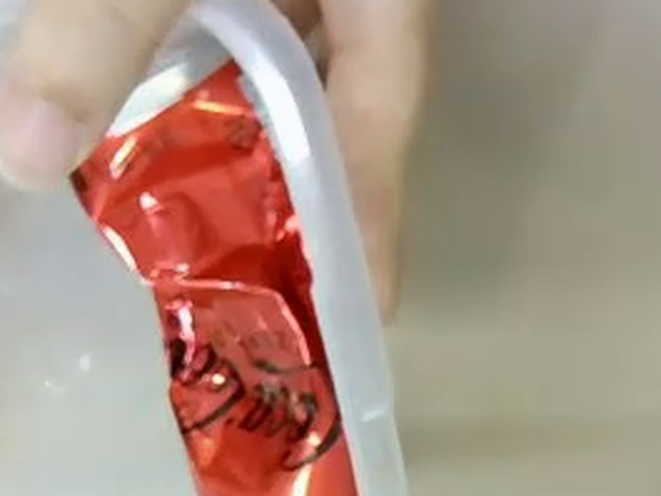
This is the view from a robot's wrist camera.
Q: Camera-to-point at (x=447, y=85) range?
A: 353mm
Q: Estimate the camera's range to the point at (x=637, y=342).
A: 360mm
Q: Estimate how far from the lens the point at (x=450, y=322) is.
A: 375mm
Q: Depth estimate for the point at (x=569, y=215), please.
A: 355mm
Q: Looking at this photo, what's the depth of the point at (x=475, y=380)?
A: 378mm
